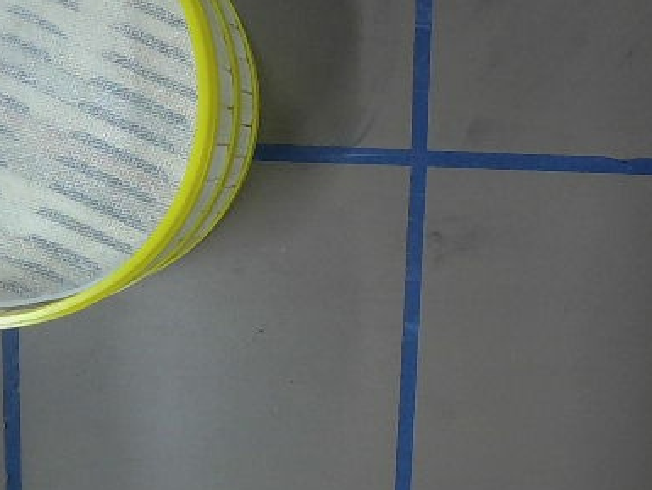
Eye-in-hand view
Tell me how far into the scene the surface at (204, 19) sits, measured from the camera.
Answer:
about 34.6 centimetres
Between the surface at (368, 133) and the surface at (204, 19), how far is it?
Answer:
about 14.6 centimetres
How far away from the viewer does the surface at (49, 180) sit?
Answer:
about 39.4 centimetres
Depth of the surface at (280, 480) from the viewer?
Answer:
about 49.7 centimetres
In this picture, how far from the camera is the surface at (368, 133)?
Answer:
about 46.7 centimetres
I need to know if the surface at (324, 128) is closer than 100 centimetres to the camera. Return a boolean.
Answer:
true
